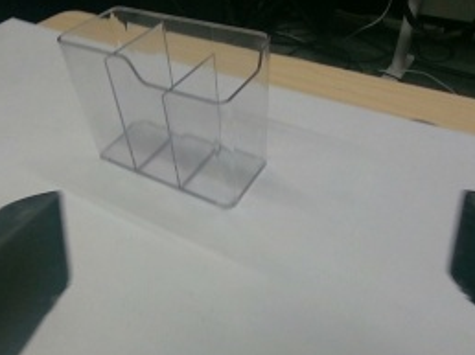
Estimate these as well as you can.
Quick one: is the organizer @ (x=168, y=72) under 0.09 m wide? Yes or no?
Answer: No.
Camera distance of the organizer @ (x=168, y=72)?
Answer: Approx. 0.299 m.
